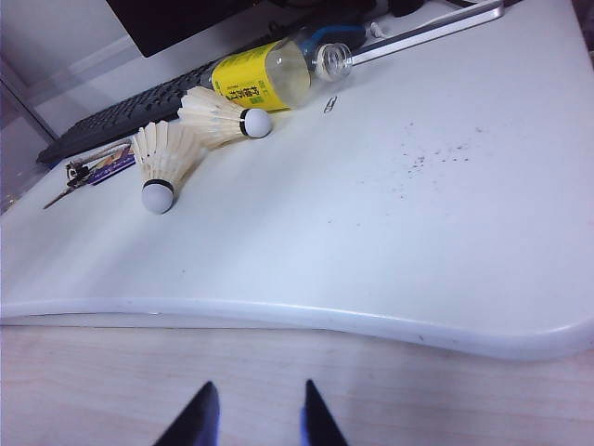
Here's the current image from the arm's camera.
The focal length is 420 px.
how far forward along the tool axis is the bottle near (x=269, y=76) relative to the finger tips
349 millimetres
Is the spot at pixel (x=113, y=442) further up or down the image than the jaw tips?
down
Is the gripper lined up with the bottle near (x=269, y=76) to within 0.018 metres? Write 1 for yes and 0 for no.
0
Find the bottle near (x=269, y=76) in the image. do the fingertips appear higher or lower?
lower
